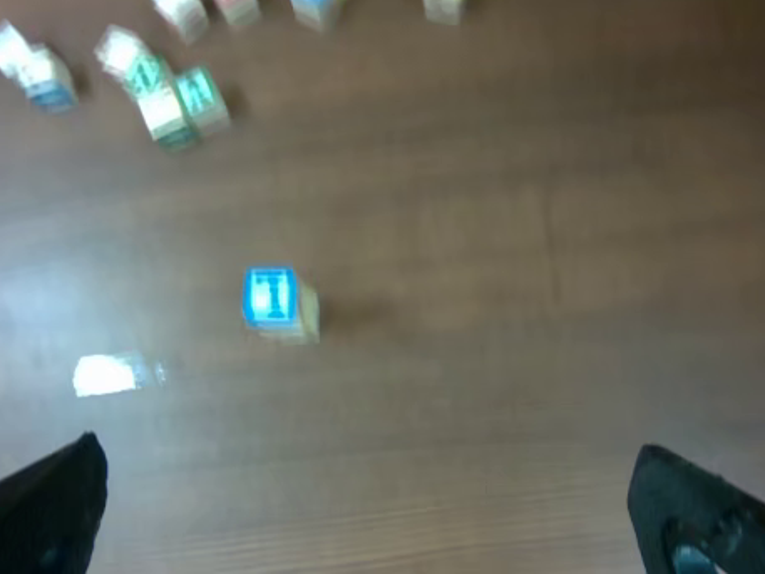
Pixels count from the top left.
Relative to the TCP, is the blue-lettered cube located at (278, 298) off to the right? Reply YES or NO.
NO
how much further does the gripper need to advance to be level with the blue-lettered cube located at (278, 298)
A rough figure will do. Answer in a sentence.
The remaining forward travel before the fingers are even with the blue-lettered cube located at (278, 298) is 9 inches.
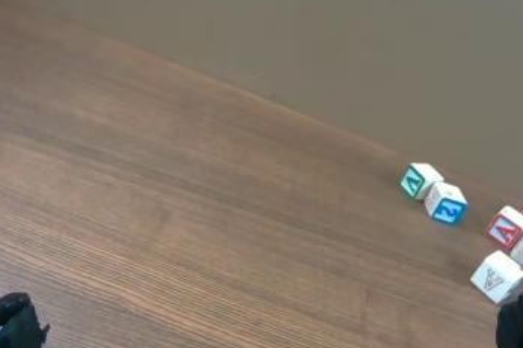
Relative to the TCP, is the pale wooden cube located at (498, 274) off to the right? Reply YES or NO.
YES
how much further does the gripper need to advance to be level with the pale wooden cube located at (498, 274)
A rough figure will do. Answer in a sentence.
The remaining forward travel before the fingers are even with the pale wooden cube located at (498, 274) is 10 inches.
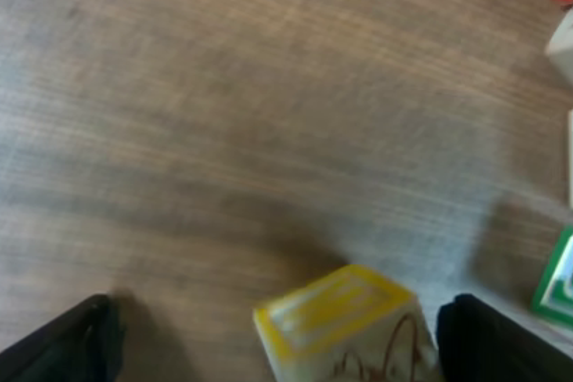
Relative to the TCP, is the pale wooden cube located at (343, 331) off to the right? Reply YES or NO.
YES
